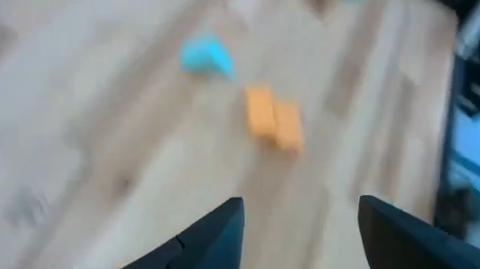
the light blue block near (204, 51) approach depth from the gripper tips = 29 centimeters
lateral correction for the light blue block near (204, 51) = left
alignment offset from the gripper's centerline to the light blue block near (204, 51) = 9 centimeters left, then 5 centimeters up
